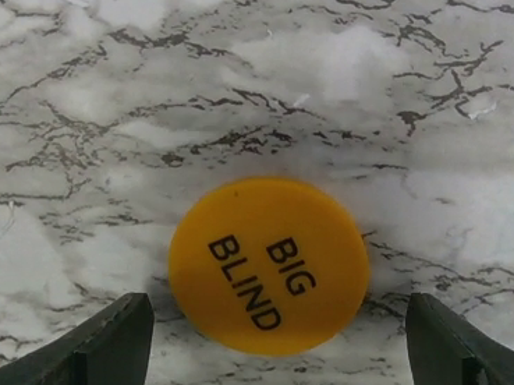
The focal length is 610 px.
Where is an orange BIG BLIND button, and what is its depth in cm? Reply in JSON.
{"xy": [268, 261], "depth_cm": 14.6}
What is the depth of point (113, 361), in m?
0.117
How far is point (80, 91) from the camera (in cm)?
13.2
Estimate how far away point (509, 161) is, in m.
0.138
